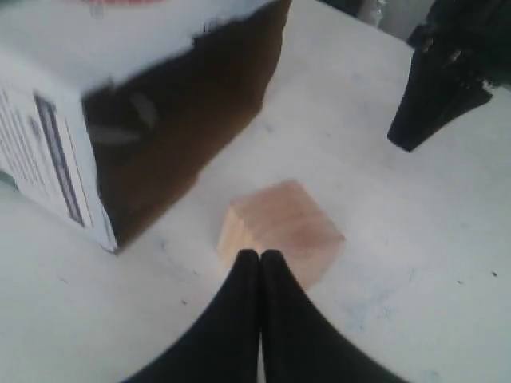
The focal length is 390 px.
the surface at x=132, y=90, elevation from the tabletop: 13.0 centimeters.
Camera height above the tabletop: 26.3 centimeters.
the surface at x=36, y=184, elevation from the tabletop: 3.8 centimeters.
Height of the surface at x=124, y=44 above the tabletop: 14.1 centimeters.
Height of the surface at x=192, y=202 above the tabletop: 0.0 centimeters.
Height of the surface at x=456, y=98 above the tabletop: 13.2 centimeters.
